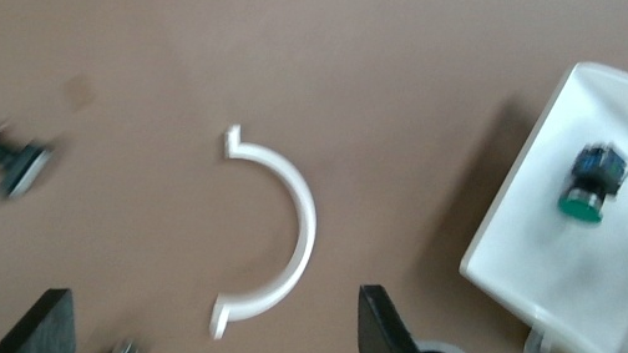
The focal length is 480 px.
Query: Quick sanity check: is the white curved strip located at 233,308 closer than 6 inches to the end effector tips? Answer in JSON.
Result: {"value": false}
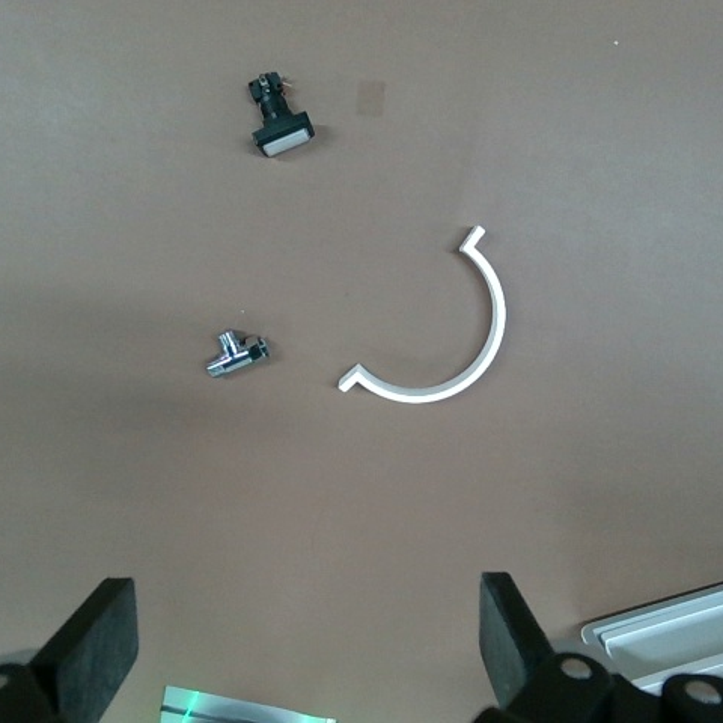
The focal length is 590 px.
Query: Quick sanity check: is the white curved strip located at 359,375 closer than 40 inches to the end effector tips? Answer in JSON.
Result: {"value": true}
